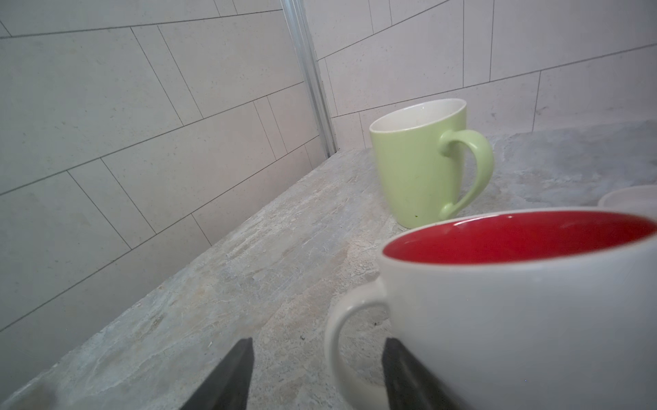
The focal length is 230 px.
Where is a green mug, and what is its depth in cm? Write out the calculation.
Pixel: (421, 137)
Edges: (379, 177), (489, 144)
Apparent size = sqrt((489 - 379)^2 + (177 - 144)^2) = 115 px
Physical size: about 9.2 cm
Depth = focal length * physical size / apparent size = 230 * 9.2 / 115 = 18.4 cm
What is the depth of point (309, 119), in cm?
55.2
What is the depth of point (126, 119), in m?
0.33
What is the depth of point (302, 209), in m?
0.37
